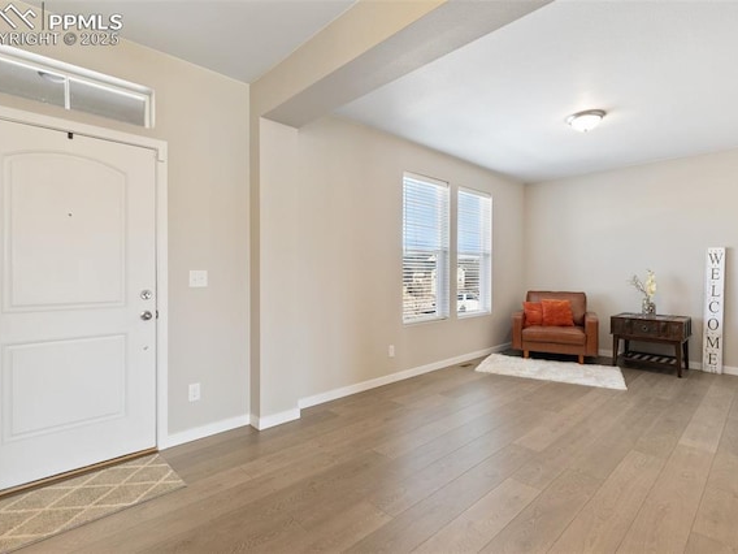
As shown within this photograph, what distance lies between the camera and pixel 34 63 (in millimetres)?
2263

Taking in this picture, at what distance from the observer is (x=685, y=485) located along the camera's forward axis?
2106 mm

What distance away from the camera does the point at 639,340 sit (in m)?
4.57

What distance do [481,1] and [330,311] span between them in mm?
2655

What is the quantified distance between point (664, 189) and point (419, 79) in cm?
406

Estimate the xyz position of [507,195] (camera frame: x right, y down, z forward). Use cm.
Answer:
(218, -128, 591)

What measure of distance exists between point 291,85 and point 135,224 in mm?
1405

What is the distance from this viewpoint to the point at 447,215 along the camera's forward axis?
4826 mm

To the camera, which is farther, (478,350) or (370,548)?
(478,350)

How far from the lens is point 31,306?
221cm

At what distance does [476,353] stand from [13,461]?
15.5 feet

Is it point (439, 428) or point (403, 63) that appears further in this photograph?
point (439, 428)

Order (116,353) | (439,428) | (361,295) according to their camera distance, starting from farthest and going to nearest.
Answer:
(361,295) → (439,428) → (116,353)

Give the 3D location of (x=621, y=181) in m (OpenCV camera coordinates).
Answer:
(3.55, -1.34, 5.24)

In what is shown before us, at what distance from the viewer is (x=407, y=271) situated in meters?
4.35

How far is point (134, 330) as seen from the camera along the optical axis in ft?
8.37

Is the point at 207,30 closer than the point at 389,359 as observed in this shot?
Yes

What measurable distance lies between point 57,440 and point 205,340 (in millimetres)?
988

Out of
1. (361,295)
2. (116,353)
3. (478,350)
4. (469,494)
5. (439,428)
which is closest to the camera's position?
(469,494)

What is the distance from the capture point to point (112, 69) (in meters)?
2.43

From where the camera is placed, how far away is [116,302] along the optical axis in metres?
2.48

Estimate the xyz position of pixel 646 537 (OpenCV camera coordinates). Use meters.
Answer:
(1.26, 1.18, 1.70)

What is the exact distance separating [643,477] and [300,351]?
2589 millimetres
